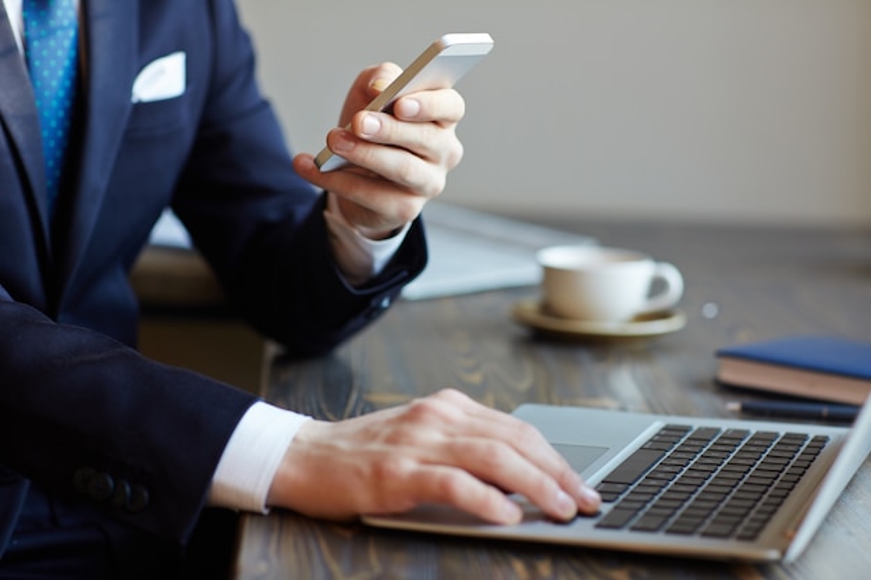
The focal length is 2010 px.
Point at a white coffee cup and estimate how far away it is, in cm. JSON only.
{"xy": [605, 283], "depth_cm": 163.9}
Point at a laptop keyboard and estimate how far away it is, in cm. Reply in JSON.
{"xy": [707, 480], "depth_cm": 119.4}
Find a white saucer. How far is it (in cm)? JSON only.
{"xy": [597, 327], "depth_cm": 162.5}
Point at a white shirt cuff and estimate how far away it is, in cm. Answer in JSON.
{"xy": [253, 458], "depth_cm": 117.5}
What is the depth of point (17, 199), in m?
1.414
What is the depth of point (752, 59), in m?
2.451
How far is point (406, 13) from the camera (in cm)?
245.1
